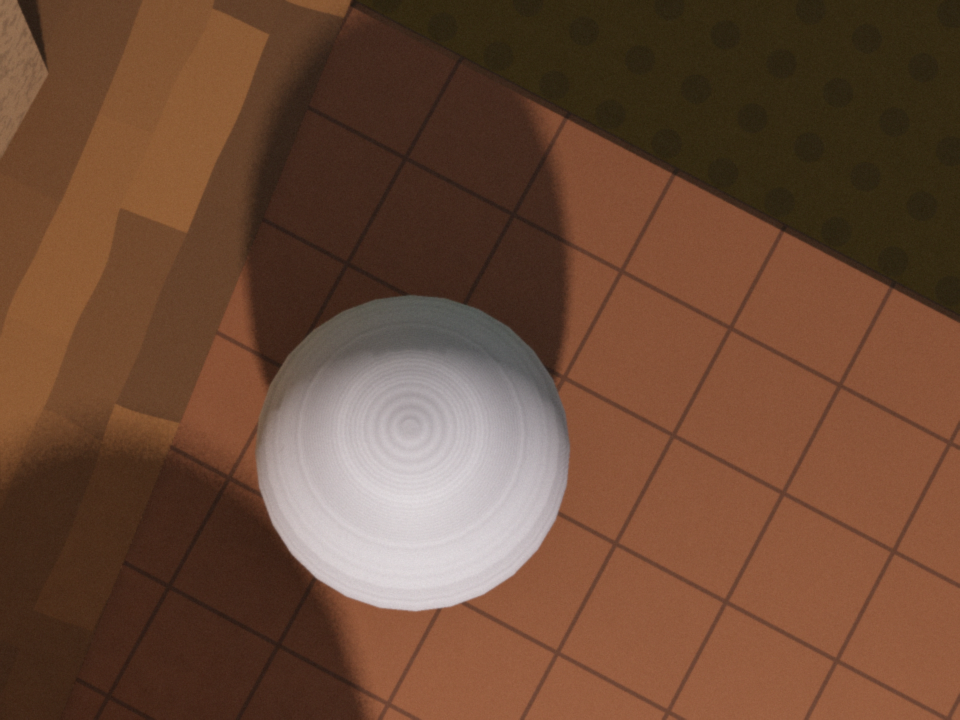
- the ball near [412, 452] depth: 0.69 m
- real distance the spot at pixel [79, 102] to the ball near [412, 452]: 0.11 m
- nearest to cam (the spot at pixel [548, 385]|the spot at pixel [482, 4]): the spot at pixel [548, 385]
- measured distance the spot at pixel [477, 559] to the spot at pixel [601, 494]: 0.05 m
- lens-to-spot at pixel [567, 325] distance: 0.75 m
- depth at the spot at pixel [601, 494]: 0.74 m
